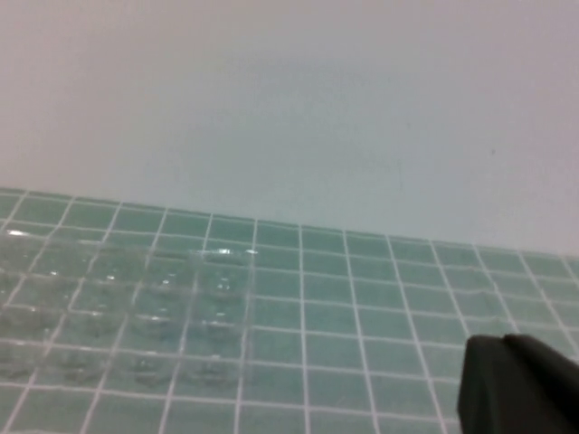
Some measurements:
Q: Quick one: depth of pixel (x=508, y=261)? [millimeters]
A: Its depth is about 546mm.
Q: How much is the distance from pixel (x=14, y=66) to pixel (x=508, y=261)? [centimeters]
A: The distance is about 49.9cm.
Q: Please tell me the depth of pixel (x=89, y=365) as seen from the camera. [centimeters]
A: Around 37.7cm.
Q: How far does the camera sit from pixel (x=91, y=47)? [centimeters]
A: It's 46.8cm away.
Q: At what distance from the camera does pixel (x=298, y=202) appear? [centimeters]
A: Roughly 54.5cm from the viewpoint.
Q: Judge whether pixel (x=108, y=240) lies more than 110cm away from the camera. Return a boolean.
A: false
